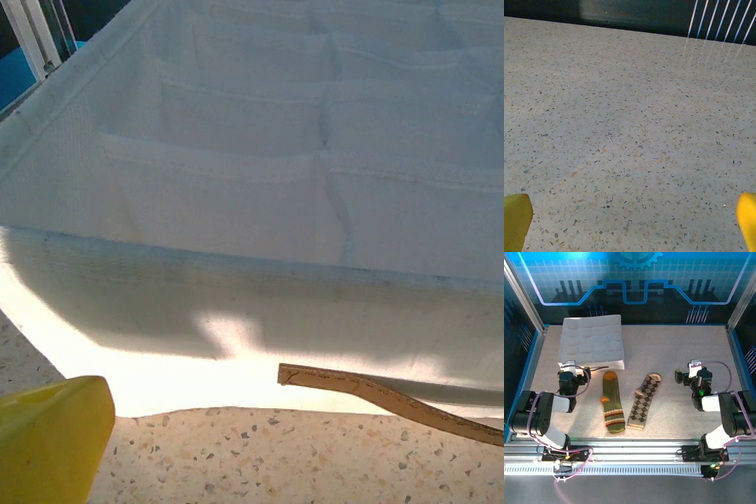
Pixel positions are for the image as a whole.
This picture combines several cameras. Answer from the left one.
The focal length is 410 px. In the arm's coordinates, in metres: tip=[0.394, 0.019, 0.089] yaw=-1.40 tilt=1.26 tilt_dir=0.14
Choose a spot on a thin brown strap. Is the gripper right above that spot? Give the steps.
Thin brown strap: at (394, 397)
Where the gripper would land: (297, 494)
Offset right in the image ≈ 0.024 m
Offset up in the image ≈ 0.012 m
Image right, in the arm's axes = (cos(yaw), sin(yaw)) = (cos(-1.40), sin(-1.40)) = (0.170, -0.985)
Image up, in the arm's axes = (-sin(yaw), cos(yaw)) = (0.985, 0.170)
Move = offset right × image right + offset up × image up = 0.024 × (0.170, -0.985) + 0.012 × (0.985, 0.170) = (0.016, -0.022) m
New position = tip + move = (0.394, 0.019) + (0.016, -0.022) = (0.410, -0.003) m
Distance to move = √(0.016² + (-0.022)²) = 0.027 m
Lined up (within 0.02 m)? 0.027 ≥ 0.02, so no
